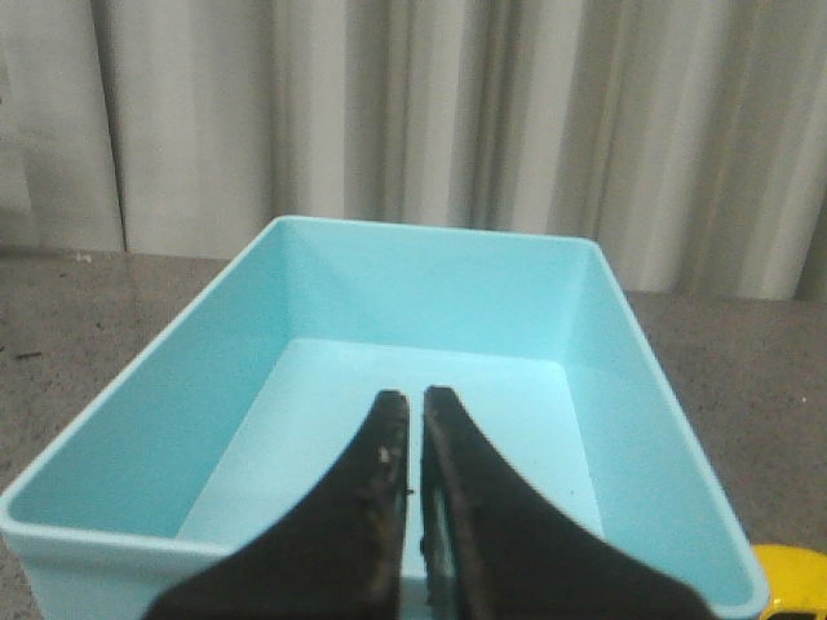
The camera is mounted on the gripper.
Counting only the direction the gripper points, the light turquoise-blue rectangular box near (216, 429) is ahead of the jaw tips by 212 mm.
The remaining forward travel before the fingers are even with the yellow beetle is 118 mm.
Lining up the fingers on the yellow beetle means moving them 168 mm to the right and 143 mm down.
